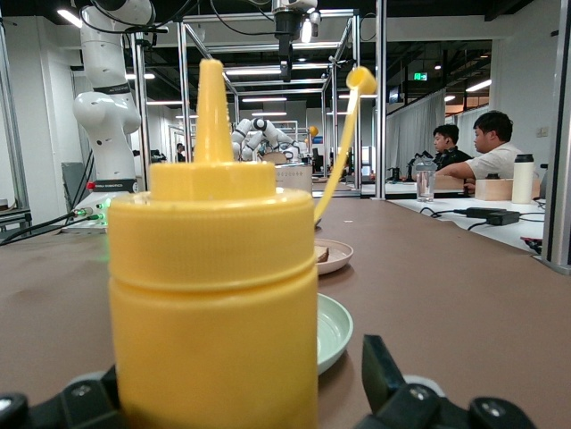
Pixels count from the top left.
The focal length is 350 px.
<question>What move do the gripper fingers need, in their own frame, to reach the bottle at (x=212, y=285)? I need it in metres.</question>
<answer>0.009 m left; 0.051 m up; 0.071 m back</answer>
